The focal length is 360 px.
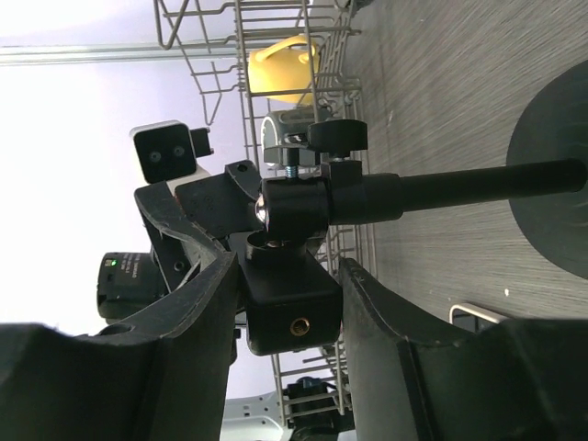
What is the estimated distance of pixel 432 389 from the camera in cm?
5.5

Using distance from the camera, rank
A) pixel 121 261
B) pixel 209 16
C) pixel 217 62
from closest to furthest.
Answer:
pixel 121 261 < pixel 209 16 < pixel 217 62

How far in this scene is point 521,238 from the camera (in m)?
0.24

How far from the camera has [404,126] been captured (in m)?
0.39

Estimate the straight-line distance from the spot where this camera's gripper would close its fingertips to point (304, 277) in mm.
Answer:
13

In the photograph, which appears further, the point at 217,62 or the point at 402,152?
the point at 217,62

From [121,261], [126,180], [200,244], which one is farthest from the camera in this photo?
[126,180]

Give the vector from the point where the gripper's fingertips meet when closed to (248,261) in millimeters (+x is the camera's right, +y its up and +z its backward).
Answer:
(-17, 1, 0)

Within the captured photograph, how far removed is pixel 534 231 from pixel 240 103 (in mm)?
776

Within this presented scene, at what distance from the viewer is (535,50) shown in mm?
216

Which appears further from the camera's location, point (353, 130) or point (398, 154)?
point (398, 154)

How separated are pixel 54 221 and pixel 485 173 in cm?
87.0

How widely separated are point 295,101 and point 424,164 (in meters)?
0.26

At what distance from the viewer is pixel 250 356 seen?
853mm

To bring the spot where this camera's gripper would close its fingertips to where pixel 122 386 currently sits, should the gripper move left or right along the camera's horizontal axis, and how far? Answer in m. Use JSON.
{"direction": "left", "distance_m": 0.023}

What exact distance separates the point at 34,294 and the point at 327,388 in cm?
65.1

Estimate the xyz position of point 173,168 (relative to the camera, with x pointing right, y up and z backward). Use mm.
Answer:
(-95, 40, -278)

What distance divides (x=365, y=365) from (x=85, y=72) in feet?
3.12

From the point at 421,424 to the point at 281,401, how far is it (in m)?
0.51

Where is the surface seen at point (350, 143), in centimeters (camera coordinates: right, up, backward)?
(2.4, 3.3, -15.6)

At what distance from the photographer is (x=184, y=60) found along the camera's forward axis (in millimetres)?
854

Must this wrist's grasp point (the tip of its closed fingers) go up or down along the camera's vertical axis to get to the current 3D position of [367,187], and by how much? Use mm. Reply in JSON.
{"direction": "up", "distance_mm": 32}

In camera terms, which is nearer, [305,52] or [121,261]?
[121,261]

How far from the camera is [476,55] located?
0.27m

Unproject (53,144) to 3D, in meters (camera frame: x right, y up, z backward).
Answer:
(-0.536, 0.167, -0.790)

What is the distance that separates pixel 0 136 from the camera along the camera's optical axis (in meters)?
0.77

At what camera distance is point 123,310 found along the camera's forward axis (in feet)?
0.95
